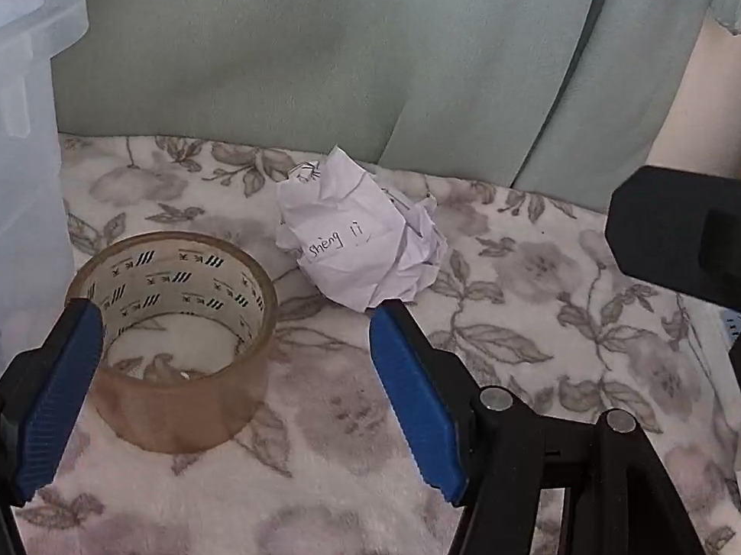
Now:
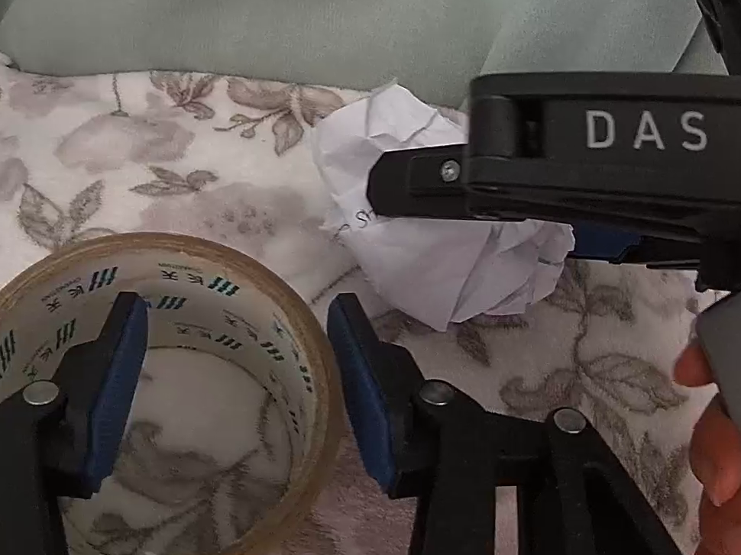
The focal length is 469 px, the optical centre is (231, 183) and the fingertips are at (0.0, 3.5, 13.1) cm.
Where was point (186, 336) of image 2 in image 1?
[187, 303]
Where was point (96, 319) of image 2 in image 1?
[137, 286]
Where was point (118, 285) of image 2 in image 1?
[153, 263]
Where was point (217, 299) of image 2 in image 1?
[210, 271]
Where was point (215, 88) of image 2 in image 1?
[202, 149]
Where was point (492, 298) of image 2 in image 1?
[395, 292]
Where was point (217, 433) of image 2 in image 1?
[206, 359]
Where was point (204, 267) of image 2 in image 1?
[204, 248]
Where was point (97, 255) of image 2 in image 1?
[142, 242]
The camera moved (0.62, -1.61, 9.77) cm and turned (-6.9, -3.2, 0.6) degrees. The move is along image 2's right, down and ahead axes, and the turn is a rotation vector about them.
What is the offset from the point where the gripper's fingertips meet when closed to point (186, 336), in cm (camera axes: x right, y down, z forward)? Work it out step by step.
Match in image 1: (187, 303)
Lens distortion: small
With the camera's turn undone = (187, 303) rotated by (6.9, 3.2, -0.6) degrees = (215, 244)
Shift in y = 244 − 336 = -92 px
Pixels from centre = 244 − 183 = 61 px
Depth = (focal length × move down − pixels from centre × move ahead) ÷ shift = (469 × (-1.61) − 61 × 9.77) ÷ (-92) = (-755.09 − 595.97) ÷ (-92) = -1351.06 ÷ (-92) = 14.7 cm
Right of the camera ≈ -1.5 cm
Down from the camera ≈ 5.0 cm
From the fingertips = (right, down, depth) − fingertips = (-1.5, 5.0, 14.7) − (0.0, 3.5, 13.1) = (-1.5, 1.5, 1.6) cm
Between the fingers? no
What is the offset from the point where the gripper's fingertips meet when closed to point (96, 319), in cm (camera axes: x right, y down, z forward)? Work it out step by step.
Match in image 1: (137, 286)
Lens distortion: small
With the camera's turn undone = (137, 286) rotated by (6.9, 3.2, -0.6) degrees = (166, 228)
Shift in y = 228 − 319 = -91 px
Pixels from centre = 228 − 183 = 45 px
Depth = (focal length × move down − pixels from centre × move ahead) ÷ shift = (469 × (-1.61) − 45 × 9.77) ÷ (-91) = (-755.09 − 439.65) ÷ (-91) = -1194.74 ÷ (-91) = 13.1 cm
Right of the camera ≈ -4.0 cm
Down from the camera ≈ 4.1 cm
From the fingertips = (right, down, depth) − fingertips = (-4.0, 4.1, 13.1) − (0.0, 3.5, 13.1) = (-4.0, 0.6, 0.0) cm
Between the fingers? maybe
